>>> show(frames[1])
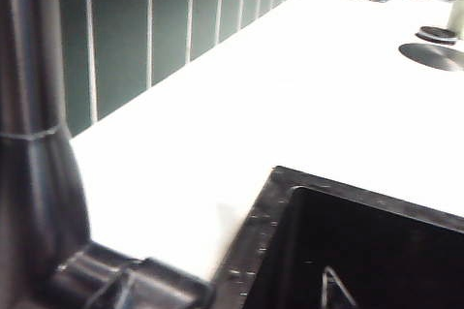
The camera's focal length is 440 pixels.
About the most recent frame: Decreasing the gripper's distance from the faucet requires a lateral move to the left.
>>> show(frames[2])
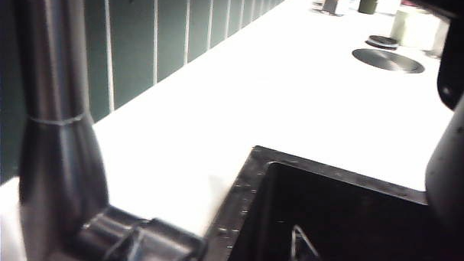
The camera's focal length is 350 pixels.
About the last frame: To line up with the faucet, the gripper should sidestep left.
